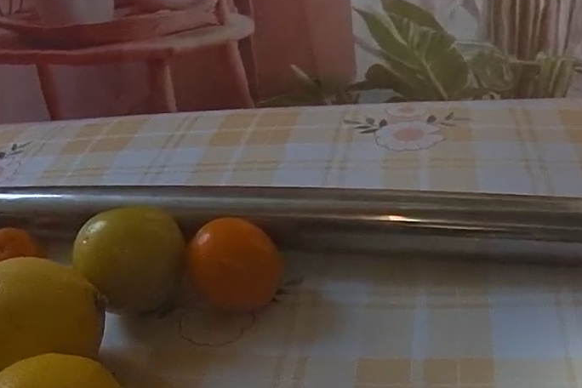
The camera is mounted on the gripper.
Q: Suppose the robot spins its wrist half a turn around the camera's viewing axis. Would the lemon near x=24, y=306 then appear left or right of the orange near x=232, y=256?
A: Right
Q: If the lemon is dragged toward the orange near x=232, y=256, which side of the lemon trails, left or right?
A: Left
